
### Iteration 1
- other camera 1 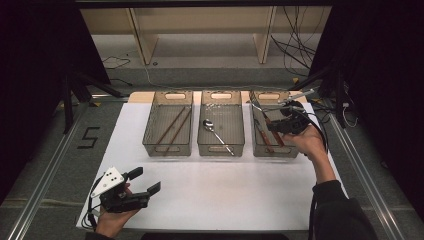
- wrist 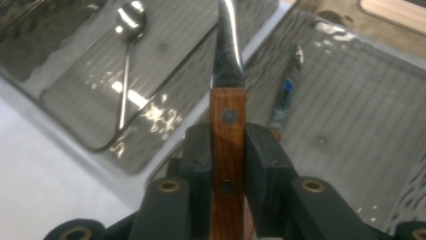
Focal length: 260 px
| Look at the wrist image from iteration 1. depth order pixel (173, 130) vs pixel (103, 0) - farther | pixel (103, 0) |

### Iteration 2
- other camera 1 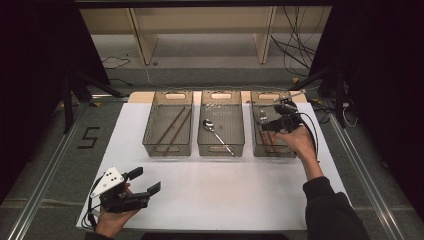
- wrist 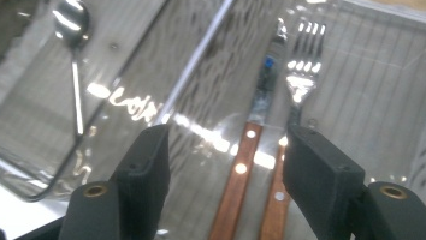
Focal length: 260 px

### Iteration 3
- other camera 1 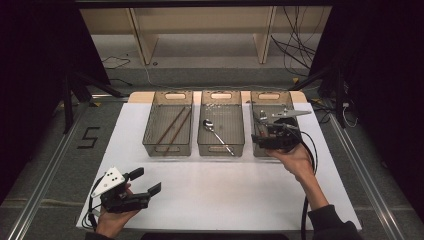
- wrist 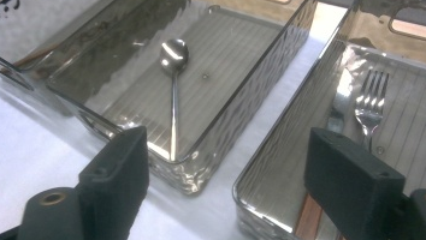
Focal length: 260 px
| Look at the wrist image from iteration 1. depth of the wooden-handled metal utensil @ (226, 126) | 3.3 inches |
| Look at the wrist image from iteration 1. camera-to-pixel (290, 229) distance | 2.7 inches |
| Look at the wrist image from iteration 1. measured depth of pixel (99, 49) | 11.7 inches |
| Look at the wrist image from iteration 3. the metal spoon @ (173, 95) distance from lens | 11.7 inches |
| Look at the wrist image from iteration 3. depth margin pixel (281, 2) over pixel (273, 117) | 2.5 inches |
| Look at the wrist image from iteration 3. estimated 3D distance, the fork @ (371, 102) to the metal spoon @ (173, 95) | 8.2 inches |
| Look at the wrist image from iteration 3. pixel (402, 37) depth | 11.3 inches |
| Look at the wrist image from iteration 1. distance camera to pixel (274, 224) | 2.8 inches |
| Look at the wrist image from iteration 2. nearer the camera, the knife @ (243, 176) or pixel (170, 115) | pixel (170, 115) |
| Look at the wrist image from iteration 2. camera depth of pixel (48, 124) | 9.0 inches |
